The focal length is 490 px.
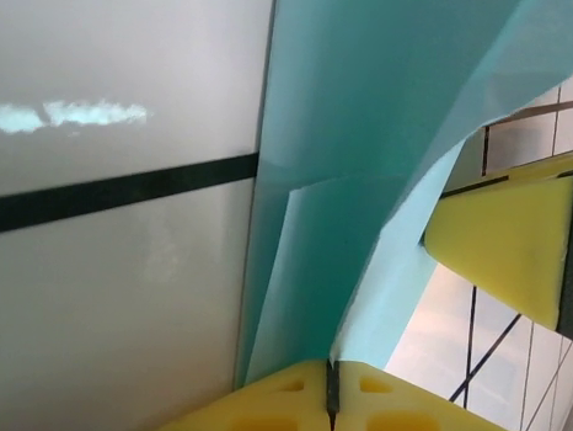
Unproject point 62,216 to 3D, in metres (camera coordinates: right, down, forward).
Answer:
(-0.026, 0.000, 0.059)

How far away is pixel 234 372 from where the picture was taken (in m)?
0.09

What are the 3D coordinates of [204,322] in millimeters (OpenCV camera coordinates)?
(-13, 17, 78)

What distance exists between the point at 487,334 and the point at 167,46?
18.0 centimetres

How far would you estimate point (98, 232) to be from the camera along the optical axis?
6.3 cm

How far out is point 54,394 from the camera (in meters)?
0.06

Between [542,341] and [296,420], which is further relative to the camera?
[542,341]

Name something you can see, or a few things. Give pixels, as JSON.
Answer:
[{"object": "paper", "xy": [427, 58]}]

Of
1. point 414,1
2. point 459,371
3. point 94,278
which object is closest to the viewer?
point 94,278

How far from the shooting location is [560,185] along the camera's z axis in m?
0.10

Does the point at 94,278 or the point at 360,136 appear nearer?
the point at 94,278

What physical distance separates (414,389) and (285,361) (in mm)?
27

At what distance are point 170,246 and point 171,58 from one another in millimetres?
26

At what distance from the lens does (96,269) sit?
0.06 m

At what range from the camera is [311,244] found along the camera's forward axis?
9.2 centimetres

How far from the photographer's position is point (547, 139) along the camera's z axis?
225 mm

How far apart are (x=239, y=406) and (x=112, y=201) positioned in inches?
1.40

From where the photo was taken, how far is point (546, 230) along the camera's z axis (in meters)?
0.10
